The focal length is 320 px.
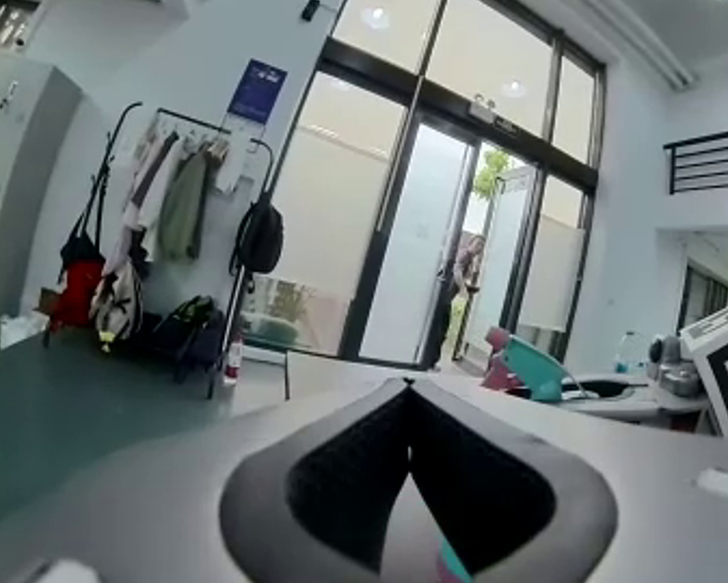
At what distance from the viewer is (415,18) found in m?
2.39

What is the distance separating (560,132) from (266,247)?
11.190 feet

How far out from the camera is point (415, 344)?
2.96 metres

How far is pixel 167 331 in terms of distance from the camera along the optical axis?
1879 millimetres

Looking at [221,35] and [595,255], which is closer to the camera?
[221,35]

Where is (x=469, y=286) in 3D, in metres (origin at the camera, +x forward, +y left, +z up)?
(3.471, -1.149, 0.038)

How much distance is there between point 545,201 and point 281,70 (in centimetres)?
289.9

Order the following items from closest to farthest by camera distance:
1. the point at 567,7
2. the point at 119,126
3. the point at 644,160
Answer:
the point at 119,126
the point at 567,7
the point at 644,160

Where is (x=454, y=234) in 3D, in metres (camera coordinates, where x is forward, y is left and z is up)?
(2.847, -0.818, 0.508)

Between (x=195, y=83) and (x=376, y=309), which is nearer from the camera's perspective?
(x=195, y=83)

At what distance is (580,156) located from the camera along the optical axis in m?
3.17

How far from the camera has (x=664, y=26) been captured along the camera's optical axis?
98.50 inches

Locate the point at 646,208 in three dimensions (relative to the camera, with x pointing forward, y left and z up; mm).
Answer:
(3162, -3600, 923)

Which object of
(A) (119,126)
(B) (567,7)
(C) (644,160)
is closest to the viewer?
(A) (119,126)

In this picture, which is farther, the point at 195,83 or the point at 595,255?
the point at 595,255

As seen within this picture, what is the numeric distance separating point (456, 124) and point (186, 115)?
2247 millimetres

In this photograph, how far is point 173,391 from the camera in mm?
1753

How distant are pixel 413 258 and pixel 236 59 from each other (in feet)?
6.90

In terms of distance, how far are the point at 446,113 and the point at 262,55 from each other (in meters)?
1.65

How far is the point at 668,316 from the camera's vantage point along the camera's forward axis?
11.849 feet

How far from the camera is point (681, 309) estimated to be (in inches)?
149.69

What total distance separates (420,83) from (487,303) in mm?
2345

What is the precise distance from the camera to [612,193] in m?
2.98
